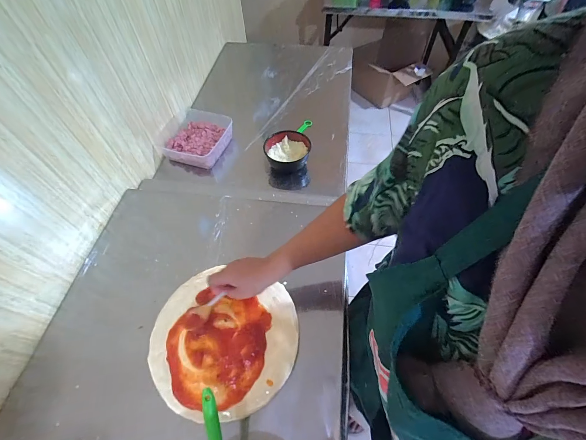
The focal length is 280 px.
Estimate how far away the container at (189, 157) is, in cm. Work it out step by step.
Opposite edges: (160, 131), (226, 147)
Real size ≈ 22.4 cm
Apparent size = √((226 - 160)² + (147 - 131)²) = 68 px
Depth = focal length × real size / apparent size = 280 × 22.4 / 68 = 92.2 cm
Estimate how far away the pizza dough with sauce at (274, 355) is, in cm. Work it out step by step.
Opposite edges: (223, 265), (223, 422)
Real size ≈ 30.5 cm
Apparent size = 422 - 265 = 157 px
Depth = focal length × real size / apparent size = 280 × 30.5 / 157 = 54.4 cm
